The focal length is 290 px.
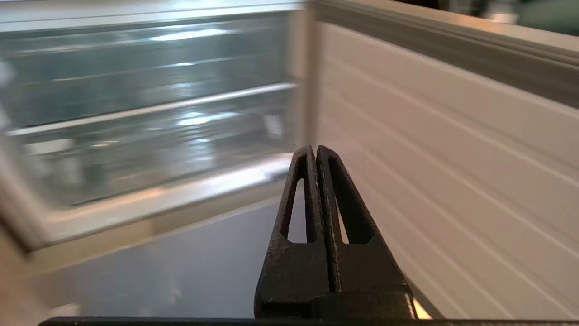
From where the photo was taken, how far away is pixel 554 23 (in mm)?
786

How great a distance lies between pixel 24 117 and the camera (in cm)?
42.1

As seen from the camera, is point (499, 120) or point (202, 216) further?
point (202, 216)

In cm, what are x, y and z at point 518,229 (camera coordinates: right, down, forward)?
(18.8, 5.4, 23.8)

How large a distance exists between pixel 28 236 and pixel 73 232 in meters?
0.06

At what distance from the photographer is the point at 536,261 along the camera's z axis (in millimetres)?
232

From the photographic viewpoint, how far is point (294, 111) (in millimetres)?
605

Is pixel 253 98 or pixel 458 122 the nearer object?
pixel 458 122

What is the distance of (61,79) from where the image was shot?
42.1cm

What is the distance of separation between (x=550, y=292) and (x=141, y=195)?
1.936 feet

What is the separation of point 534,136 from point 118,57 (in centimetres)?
51.3

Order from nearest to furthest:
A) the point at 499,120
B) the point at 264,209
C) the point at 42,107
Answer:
1. the point at 499,120
2. the point at 42,107
3. the point at 264,209

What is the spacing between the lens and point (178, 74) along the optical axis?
19.01 inches

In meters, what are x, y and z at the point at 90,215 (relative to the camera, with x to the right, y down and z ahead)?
(-0.366, 0.093, 0.528)

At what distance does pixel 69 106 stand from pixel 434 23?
19.79 inches

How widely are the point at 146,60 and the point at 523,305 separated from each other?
55.4 cm

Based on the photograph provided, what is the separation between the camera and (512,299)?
0.26m

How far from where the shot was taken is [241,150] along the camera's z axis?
0.60 metres

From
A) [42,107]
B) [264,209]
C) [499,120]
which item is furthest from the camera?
[264,209]

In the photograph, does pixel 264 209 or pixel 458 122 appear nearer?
pixel 458 122

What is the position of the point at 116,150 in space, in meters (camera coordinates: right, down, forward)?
(-0.300, -0.025, 0.499)

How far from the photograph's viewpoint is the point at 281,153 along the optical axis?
0.65 meters

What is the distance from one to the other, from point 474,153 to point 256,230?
46.2cm
